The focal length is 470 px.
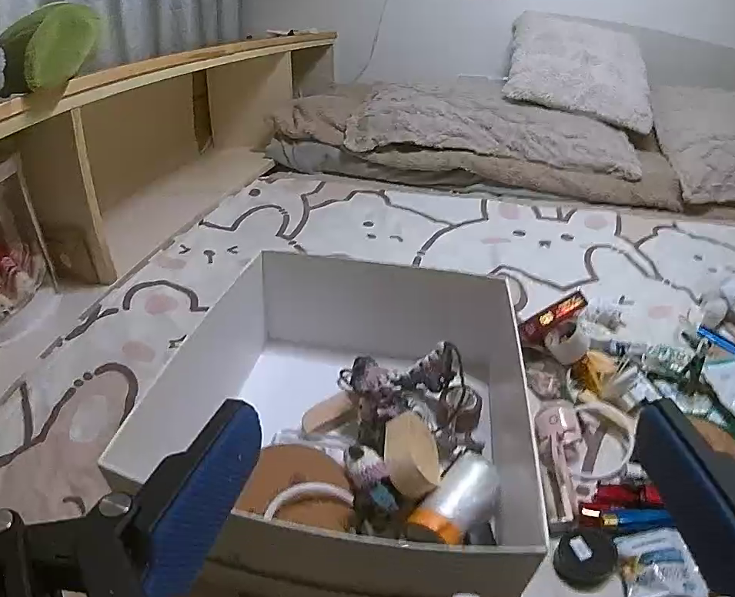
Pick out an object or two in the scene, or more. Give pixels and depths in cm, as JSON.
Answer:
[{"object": "white open box", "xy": [389, 281], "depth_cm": 48.2}, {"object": "folded blanket", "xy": [573, 120], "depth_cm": 97.9}, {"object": "black round tin", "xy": [585, 558], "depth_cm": 28.7}]

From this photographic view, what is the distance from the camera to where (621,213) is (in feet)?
2.80

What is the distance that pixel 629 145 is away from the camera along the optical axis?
95.2 cm

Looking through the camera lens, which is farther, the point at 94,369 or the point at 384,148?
the point at 384,148

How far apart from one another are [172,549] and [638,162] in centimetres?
110.9

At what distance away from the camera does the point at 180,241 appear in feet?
2.38

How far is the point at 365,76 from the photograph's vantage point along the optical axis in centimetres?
134.3

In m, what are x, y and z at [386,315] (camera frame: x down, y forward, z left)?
(0.018, 0.501, -0.020)

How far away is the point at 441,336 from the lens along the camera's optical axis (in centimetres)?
50.2

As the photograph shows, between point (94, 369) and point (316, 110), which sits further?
point (316, 110)

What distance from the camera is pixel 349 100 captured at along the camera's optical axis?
3.497 feet

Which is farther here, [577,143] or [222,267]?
[577,143]

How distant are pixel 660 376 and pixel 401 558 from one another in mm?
386

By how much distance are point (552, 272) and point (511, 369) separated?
1.162 feet

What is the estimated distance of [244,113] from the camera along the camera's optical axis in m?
1.13

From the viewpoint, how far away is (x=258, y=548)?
9.38 inches

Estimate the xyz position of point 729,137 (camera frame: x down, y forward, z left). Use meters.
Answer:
(-0.384, 0.836, -0.854)

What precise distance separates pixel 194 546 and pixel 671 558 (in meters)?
0.35
